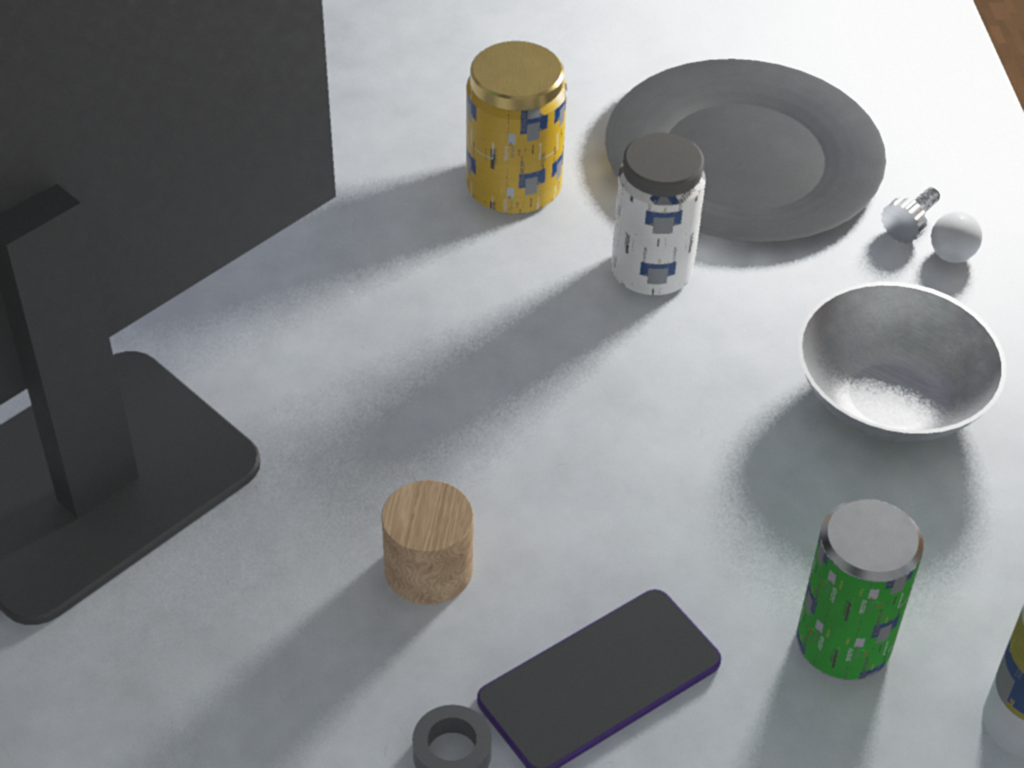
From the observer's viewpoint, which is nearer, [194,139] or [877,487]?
[194,139]

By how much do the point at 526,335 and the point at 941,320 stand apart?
326mm

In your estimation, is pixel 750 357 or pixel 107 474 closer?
pixel 107 474

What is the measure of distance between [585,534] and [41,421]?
391 millimetres

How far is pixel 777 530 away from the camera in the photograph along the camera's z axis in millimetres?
1308

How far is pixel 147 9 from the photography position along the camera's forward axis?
43.55 inches

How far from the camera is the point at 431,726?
1.171m

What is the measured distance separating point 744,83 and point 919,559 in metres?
0.629

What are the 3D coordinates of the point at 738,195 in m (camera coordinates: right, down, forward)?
(0.195, -0.162, 1.547)

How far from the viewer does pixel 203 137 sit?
3.960ft

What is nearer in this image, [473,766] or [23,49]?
[23,49]

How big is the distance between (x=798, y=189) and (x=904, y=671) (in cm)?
48.9

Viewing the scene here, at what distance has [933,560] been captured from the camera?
50.90 inches

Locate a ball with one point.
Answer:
[956, 236]

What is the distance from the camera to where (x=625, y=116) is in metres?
1.600

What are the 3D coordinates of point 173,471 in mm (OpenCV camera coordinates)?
(-249, 64, 1322)

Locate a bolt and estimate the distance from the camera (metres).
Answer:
[909,215], 1.491 metres

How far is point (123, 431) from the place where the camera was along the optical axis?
1273 mm

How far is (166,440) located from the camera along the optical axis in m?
1.342
